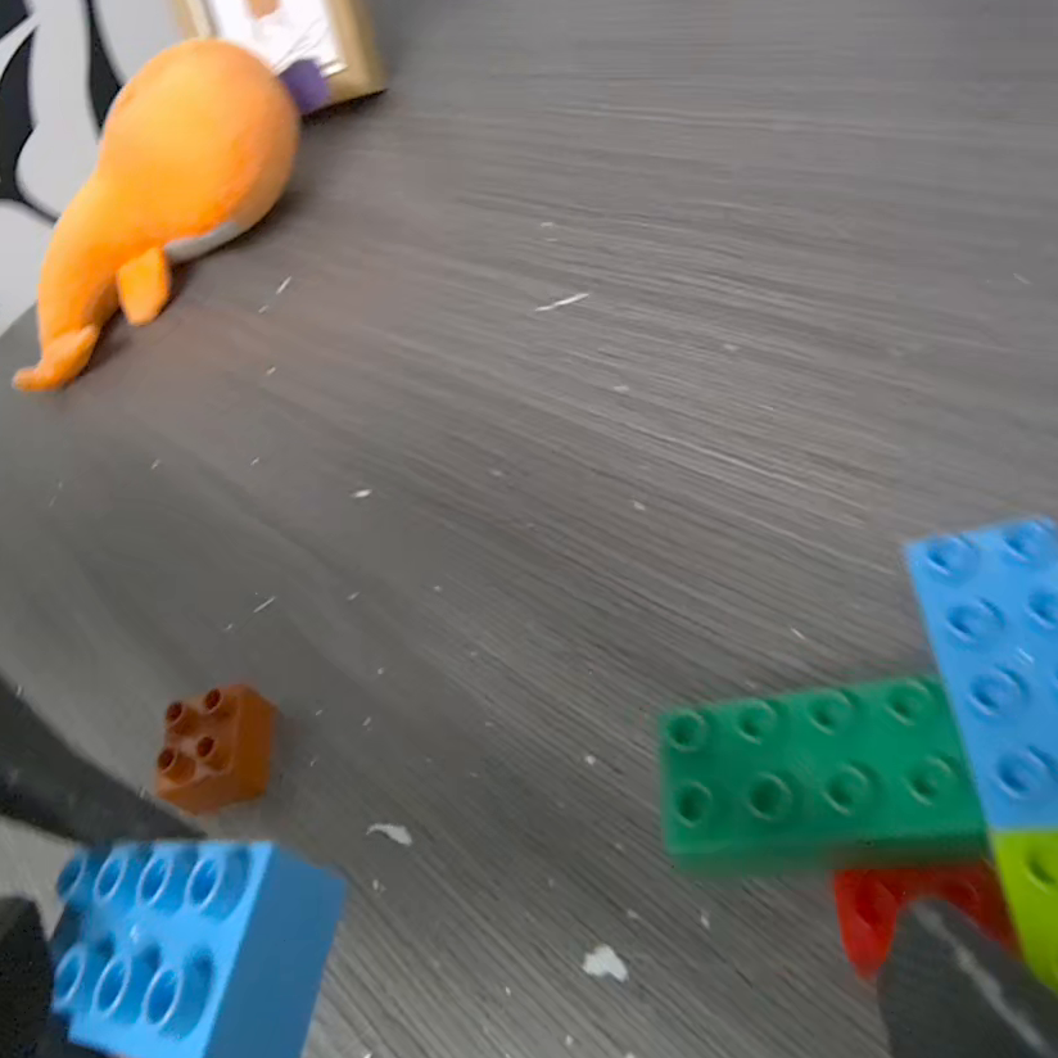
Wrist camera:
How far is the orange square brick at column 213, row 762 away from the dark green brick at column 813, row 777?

Roughly 0.189 metres.

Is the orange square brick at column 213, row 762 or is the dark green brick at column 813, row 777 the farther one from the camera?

The orange square brick.

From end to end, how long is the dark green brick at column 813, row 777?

Roughly 0.062 metres.

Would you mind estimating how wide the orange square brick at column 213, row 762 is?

Roughly 0.038 metres.

